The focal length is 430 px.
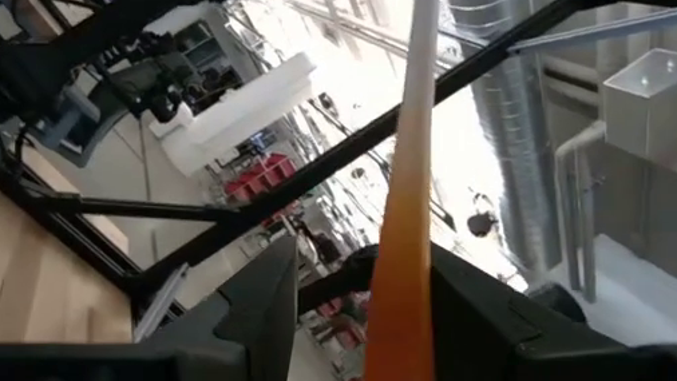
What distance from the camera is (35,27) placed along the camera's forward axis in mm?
1303

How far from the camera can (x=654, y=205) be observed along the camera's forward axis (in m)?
2.776

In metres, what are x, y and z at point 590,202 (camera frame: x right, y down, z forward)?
(1.556, 0.073, 2.744)

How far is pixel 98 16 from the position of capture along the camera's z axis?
51.1 cm

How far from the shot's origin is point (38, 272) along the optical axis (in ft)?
1.760

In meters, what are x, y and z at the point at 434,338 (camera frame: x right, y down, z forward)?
(0.019, 0.030, 0.088)

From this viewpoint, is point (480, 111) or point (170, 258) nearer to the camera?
point (170, 258)

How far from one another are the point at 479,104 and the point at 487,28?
0.630 m

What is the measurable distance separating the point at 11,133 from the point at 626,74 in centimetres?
222.3

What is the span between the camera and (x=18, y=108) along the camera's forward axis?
1.747 ft

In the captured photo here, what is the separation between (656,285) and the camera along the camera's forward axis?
307.6cm

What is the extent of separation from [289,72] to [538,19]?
447.2cm

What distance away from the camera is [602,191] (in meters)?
3.027

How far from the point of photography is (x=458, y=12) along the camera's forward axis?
271.0 centimetres

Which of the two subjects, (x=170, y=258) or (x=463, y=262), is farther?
(x=170, y=258)

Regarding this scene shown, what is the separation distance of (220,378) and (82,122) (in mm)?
2061

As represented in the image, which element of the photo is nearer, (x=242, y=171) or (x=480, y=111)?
(x=480, y=111)

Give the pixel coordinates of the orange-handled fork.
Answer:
(412, 166)
